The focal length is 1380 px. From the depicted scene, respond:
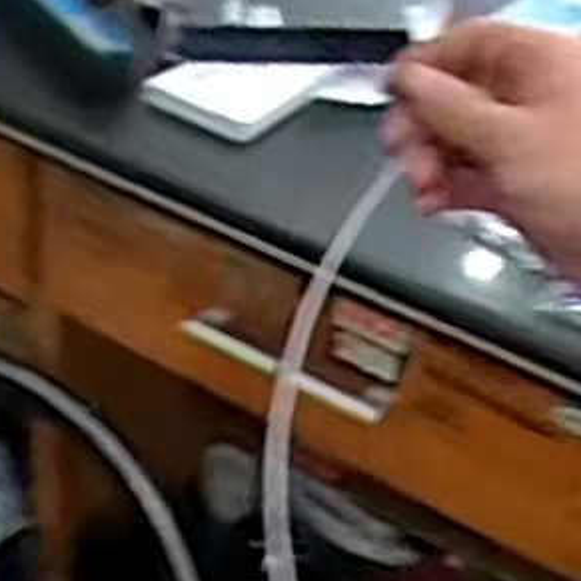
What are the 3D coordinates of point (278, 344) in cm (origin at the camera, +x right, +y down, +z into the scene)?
(-1.0, 4.4, 111.8)

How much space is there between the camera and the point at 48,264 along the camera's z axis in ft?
4.156

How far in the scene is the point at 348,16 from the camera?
1330mm

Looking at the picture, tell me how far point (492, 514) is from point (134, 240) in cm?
36.6

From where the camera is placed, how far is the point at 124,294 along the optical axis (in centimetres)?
120.9

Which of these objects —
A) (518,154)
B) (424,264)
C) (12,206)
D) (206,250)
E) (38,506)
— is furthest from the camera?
(38,506)

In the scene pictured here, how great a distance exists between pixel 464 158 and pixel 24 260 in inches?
31.16

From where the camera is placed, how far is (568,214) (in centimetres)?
52.6

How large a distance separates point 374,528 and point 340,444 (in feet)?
1.737

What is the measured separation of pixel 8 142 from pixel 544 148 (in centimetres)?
74.6

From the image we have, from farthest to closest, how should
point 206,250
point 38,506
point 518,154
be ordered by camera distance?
point 38,506 > point 206,250 > point 518,154

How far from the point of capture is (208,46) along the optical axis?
1.210m

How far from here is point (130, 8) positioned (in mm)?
1244

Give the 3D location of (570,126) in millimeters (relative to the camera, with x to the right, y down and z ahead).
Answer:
(102, -60, 519)

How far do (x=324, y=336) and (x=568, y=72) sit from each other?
57.0cm

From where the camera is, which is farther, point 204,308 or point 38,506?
point 38,506

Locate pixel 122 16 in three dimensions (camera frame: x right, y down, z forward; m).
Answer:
(-0.151, -0.246, 1.237)

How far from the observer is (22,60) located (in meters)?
1.213

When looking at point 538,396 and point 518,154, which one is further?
point 538,396

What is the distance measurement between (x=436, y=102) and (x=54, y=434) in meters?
0.916

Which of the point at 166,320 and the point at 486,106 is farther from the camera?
the point at 166,320

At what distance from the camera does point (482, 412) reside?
41.03 inches

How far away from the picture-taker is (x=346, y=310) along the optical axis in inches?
41.35
